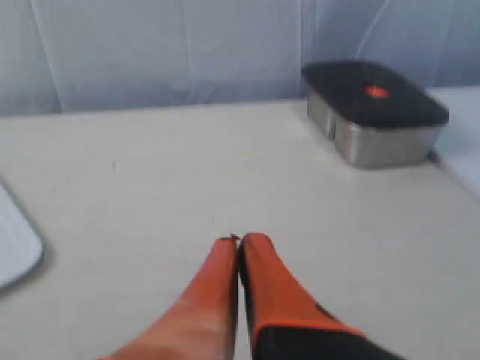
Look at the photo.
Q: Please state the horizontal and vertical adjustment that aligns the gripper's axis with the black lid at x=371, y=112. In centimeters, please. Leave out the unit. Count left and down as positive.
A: (-17.8, 3.3)
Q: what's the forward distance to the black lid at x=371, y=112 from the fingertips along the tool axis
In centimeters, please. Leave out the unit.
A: 38.1
